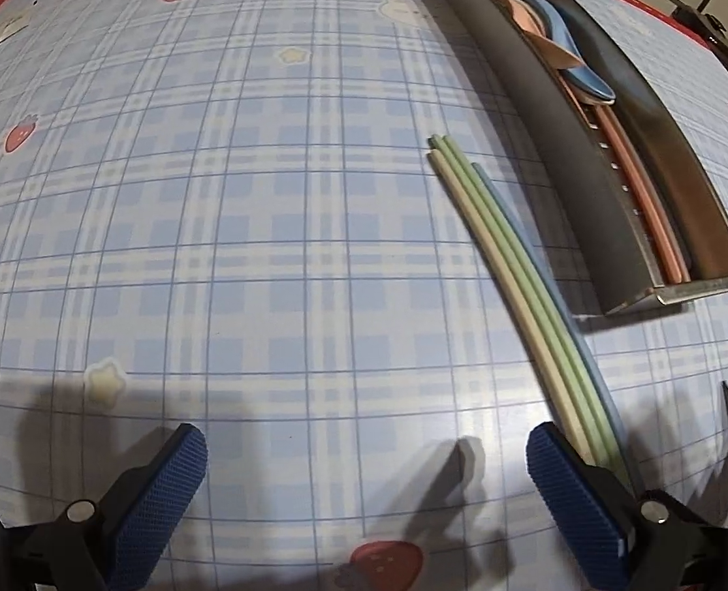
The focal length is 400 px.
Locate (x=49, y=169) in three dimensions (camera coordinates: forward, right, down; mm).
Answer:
(153, -161, -68)

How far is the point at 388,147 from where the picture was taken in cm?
17.4

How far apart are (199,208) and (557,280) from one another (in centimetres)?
15.3

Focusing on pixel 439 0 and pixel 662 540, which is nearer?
pixel 662 540

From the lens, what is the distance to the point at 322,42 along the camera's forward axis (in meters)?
0.202

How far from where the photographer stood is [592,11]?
11.73 inches

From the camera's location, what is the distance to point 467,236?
161mm

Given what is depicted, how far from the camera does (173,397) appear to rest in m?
0.124

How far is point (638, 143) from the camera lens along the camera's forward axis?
0.643 feet

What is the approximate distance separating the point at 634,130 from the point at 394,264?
190 millimetres

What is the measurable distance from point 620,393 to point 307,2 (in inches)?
11.63

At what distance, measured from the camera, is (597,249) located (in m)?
0.154

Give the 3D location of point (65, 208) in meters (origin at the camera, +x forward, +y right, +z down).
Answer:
(0.145, -0.138, -0.042)

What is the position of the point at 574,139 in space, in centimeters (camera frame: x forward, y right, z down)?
(15.2, 9.3, -7.1)

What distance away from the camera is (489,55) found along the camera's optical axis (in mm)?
209

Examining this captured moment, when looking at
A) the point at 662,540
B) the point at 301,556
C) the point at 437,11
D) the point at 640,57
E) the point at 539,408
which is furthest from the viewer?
the point at 640,57

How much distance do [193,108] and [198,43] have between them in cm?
6.6

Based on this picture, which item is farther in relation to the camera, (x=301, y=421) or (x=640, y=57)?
(x=640, y=57)

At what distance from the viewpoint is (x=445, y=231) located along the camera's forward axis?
16.1cm

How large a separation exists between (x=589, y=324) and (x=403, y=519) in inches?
4.36

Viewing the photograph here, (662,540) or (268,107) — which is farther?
(268,107)

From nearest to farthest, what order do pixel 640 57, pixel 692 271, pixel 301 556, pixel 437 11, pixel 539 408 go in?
pixel 301 556 < pixel 539 408 < pixel 692 271 < pixel 437 11 < pixel 640 57

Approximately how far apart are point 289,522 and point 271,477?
16 mm
